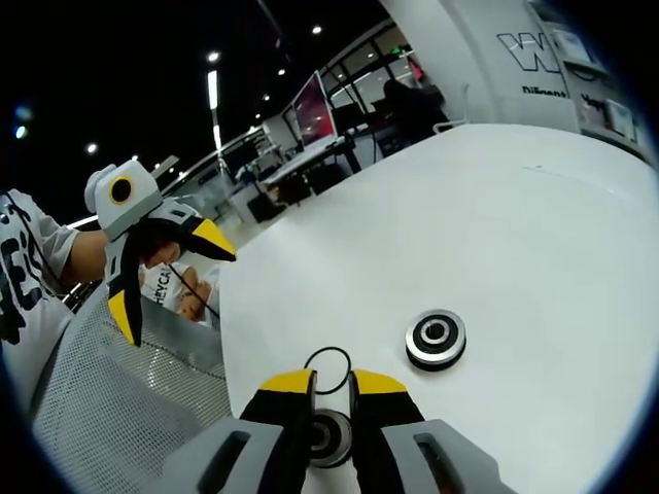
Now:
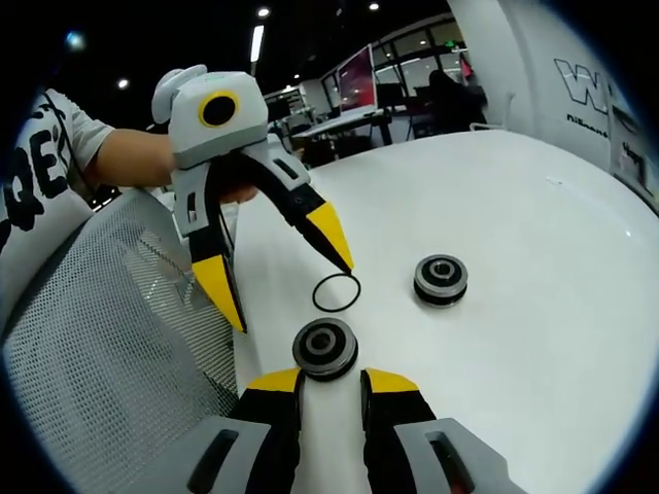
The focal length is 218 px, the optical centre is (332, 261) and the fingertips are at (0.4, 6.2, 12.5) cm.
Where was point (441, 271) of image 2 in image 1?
[433, 335]
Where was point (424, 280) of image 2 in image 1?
[417, 348]
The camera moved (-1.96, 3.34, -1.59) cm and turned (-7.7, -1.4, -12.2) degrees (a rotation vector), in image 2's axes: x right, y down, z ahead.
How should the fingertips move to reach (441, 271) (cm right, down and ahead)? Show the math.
Match in image 1: (433, 335)
Lens distortion: too large to triangulate
Depth by eye ≈ 14.6 cm
Right of the camera ≈ 8.0 cm
Down from the camera ≈ 0.7 cm
From the fingertips = (right, down, depth) − fingertips = (8.0, 0.7, 14.6) − (0.4, 6.2, 12.5) = (7.6, -5.5, 2.1) cm
Would the fingertips close on that exact spot? no
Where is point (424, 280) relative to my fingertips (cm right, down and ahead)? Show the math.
Match in image 1: (417, 348)
Lens distortion: too large to triangulate
Depth by eye ≈ 14.4 cm
Right of the camera ≈ 6.5 cm
Down from the camera ≈ 1.3 cm
From the fingertips = (right, down, depth) − fingertips = (6.5, 1.3, 14.4) − (0.4, 6.2, 12.5) = (6.1, -4.9, 1.9) cm
Would the fingertips close on that exact spot? no
